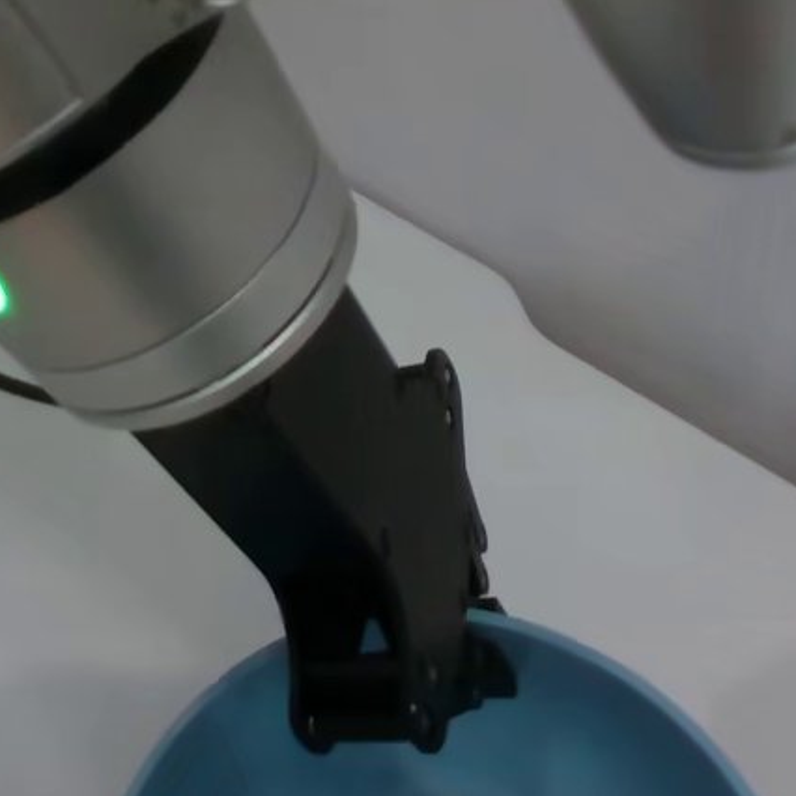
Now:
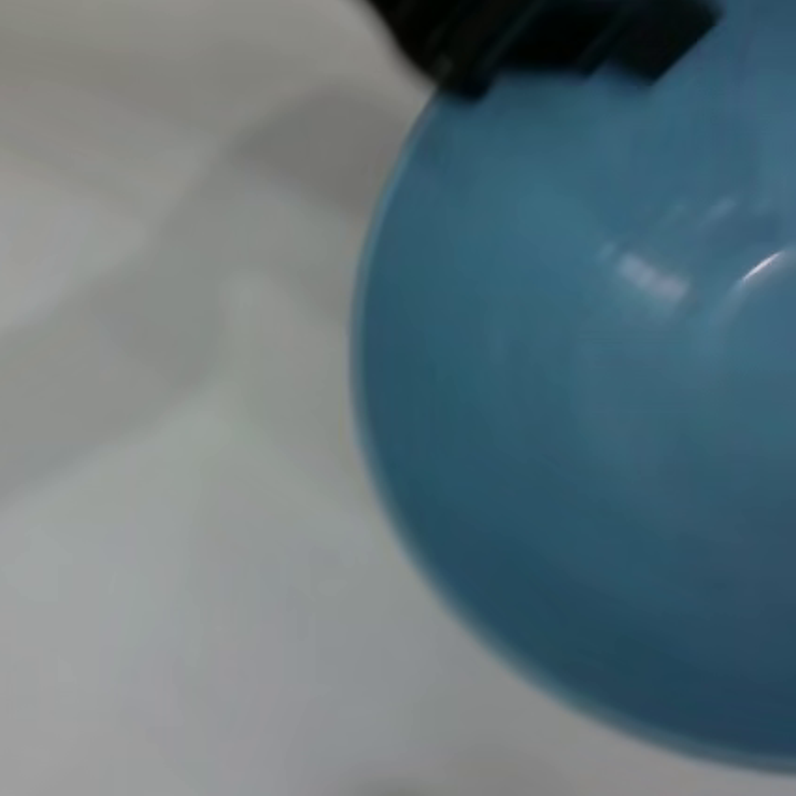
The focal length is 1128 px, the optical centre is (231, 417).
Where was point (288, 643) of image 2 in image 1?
out of view
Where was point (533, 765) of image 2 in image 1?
out of view
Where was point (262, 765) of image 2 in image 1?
out of view
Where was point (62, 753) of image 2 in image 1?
out of view
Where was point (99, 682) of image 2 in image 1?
out of view
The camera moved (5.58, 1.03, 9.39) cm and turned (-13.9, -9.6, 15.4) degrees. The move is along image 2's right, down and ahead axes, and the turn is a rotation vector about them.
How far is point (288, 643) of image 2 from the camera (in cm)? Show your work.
Match in image 1: out of view, so can't triangulate
Depth by eye ~ 29.4 cm
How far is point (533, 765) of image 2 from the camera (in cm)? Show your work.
Match in image 1: out of view, so can't triangulate
Depth by eye ~ 26.0 cm
